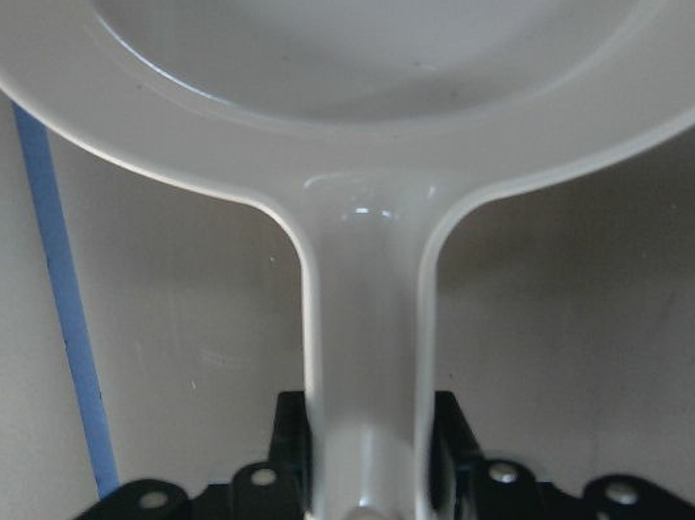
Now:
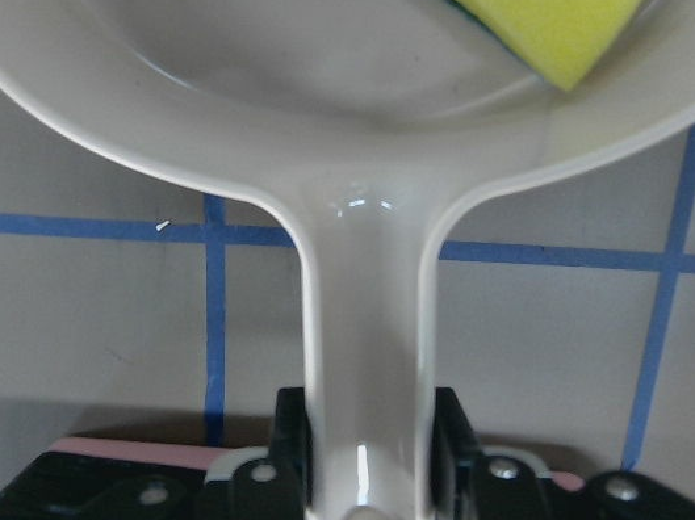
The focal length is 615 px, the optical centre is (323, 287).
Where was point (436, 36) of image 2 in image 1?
out of view
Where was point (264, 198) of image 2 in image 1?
moved
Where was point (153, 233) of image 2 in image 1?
out of view
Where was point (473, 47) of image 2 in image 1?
out of view
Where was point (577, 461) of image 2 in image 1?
out of view
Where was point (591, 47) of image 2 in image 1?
out of view
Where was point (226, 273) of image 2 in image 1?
out of view
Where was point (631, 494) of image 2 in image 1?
on the gripper
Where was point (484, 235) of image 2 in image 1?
out of view
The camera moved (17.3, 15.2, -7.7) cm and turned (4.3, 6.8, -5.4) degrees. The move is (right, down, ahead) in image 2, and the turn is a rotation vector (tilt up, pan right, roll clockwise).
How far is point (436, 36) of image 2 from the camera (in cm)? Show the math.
In image 1: out of view, so can't triangulate
Depth ≈ 18.0 cm
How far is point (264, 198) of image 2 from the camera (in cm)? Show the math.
In image 1: it moved, so can't triangulate
Depth ≈ 14.7 cm
